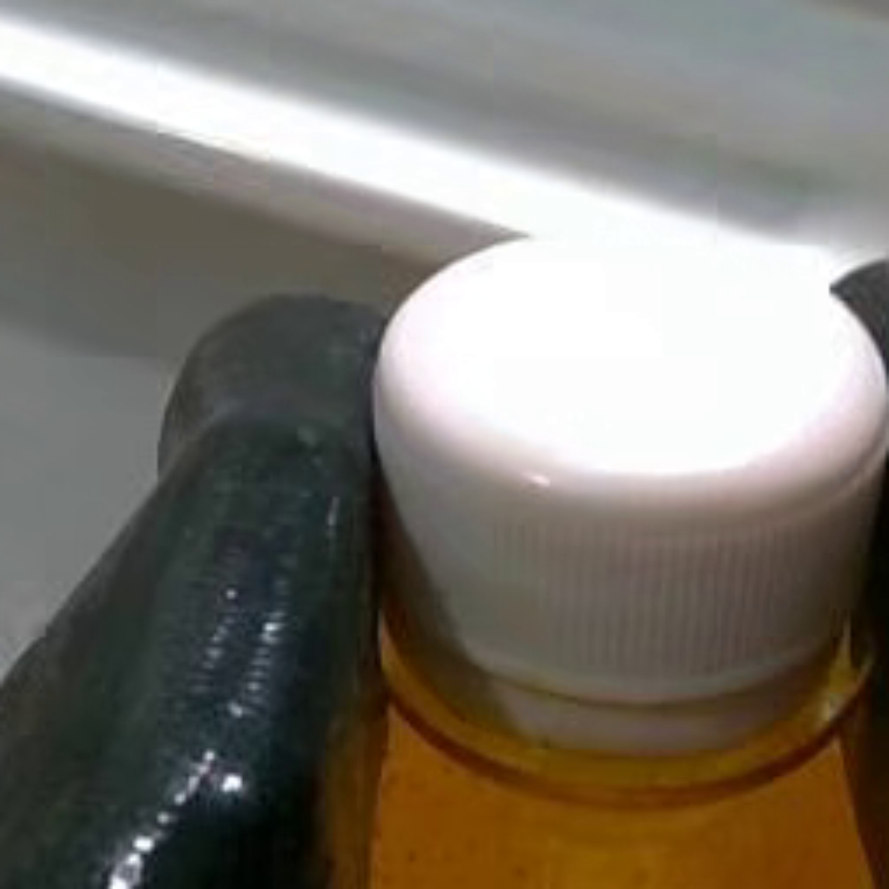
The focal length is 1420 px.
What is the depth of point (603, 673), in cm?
7.1
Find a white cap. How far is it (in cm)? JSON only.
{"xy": [628, 442], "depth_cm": 7.0}
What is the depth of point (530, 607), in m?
0.070
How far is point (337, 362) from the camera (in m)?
0.081
